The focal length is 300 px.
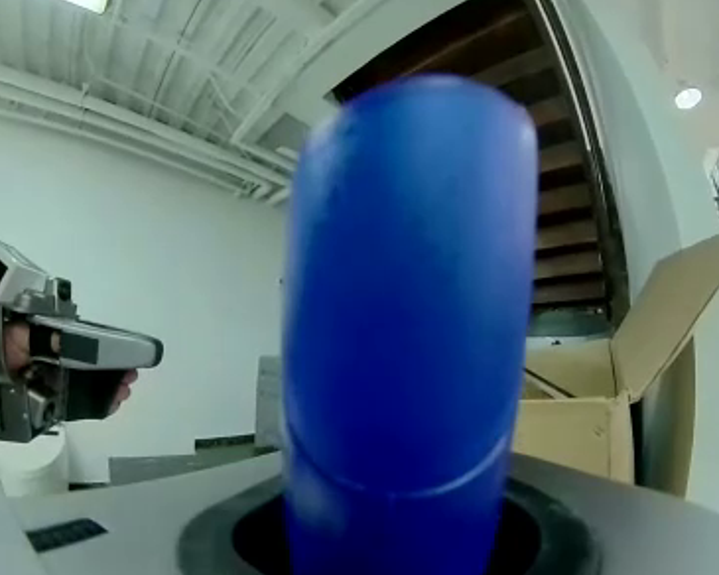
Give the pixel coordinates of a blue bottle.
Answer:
(410, 323)

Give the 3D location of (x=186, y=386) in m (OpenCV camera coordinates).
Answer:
(-1.377, 0.768, 2.153)

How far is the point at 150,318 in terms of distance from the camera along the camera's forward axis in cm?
206.2

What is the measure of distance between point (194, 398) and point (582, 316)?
105.95 inches

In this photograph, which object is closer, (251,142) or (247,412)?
(251,142)

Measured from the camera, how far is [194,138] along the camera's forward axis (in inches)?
80.07

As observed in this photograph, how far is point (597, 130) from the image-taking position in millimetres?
1384

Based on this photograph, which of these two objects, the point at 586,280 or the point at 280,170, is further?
the point at 280,170

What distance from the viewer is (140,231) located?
208.0cm

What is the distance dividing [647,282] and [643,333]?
34.1 cm

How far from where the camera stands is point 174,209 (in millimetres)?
2273

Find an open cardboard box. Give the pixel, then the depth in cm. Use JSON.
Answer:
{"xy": [637, 383], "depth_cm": 28.3}

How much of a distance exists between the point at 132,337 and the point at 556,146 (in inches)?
77.90

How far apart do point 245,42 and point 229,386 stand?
8.255 feet

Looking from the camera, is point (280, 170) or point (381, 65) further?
point (280, 170)

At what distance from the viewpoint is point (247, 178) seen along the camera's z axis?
2442mm

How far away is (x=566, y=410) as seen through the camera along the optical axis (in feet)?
1.072

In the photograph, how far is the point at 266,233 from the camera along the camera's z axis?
2830 millimetres

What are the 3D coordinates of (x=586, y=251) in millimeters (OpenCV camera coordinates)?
(1613, -272, 1762)
